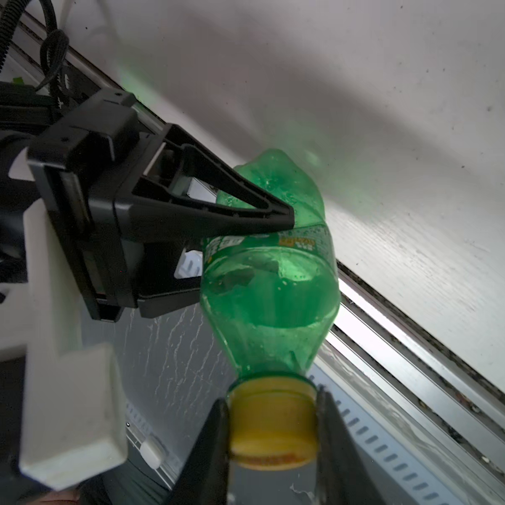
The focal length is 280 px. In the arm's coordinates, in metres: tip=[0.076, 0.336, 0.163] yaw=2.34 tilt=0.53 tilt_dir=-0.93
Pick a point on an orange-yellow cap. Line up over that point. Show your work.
Orange-yellow cap: pixel (271, 433)
Where the gripper would land: (274, 410)
Offset right in the picture ≈ 0.006 m
Offset up in the picture ≈ 0.006 m (measured parallel to the ground, though from here the point appears below the landing spot)
Picture right, in the arm's axes = (cos(yaw), sin(yaw)) = (cos(2.34), sin(2.34)) = (-0.696, 0.718)
Picture up, in the arm's axes = (-sin(yaw), cos(yaw)) = (-0.718, -0.696)
Move = offset right × picture right + offset up × picture up = 0.006 × (-0.696, 0.718) + 0.006 × (-0.718, -0.696) = (-0.008, 0.000) m
Target = tip + move = (0.076, 0.336) + (-0.008, 0.000) = (0.068, 0.336) m
Distance to move = √((-0.008)² + 0.000²) = 0.008 m
Lined up to begin with (within 0.02 m)? 0.008 < 0.02, so yes
